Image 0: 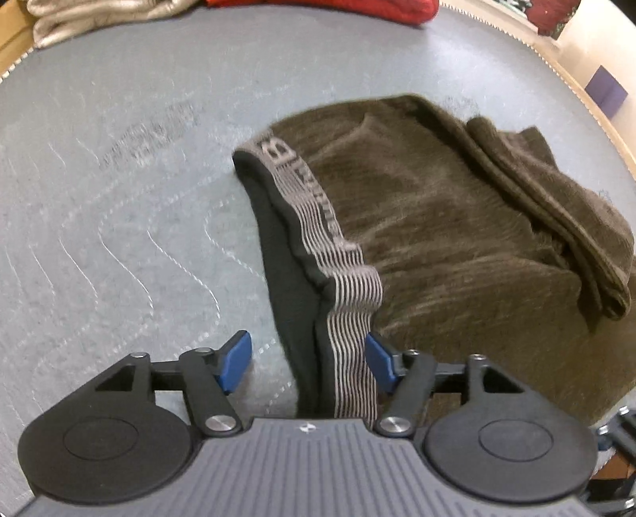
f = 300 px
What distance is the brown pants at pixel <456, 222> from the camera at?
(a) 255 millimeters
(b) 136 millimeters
(a) 255 millimeters

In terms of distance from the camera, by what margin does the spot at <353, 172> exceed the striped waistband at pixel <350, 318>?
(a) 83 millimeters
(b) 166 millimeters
(a) 83 millimeters

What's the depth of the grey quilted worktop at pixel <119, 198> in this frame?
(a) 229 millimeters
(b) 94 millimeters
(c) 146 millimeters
(a) 229 millimeters

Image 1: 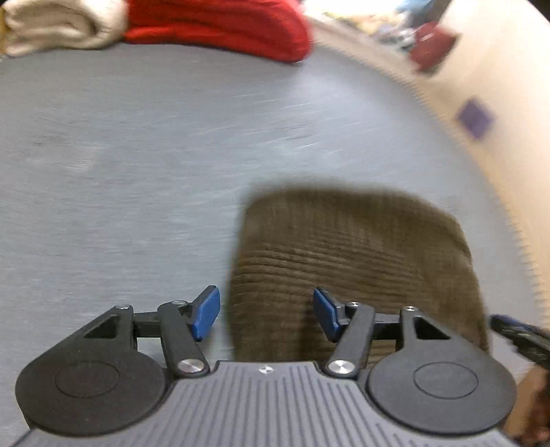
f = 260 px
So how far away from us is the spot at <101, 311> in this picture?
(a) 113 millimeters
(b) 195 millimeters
(b) 195 millimeters

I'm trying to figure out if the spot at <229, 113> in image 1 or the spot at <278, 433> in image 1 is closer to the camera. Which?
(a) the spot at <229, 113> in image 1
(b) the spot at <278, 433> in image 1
(b) the spot at <278, 433> in image 1

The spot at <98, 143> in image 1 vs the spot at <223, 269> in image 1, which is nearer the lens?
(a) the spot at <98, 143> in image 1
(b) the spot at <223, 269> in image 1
(b) the spot at <223, 269> in image 1

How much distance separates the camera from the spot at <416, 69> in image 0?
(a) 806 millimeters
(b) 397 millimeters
(b) 397 millimeters

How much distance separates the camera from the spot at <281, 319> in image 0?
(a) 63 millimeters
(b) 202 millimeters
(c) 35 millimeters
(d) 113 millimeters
(b) 202 millimeters

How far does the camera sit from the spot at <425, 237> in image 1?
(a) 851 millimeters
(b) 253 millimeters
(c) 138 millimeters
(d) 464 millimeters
(b) 253 millimeters

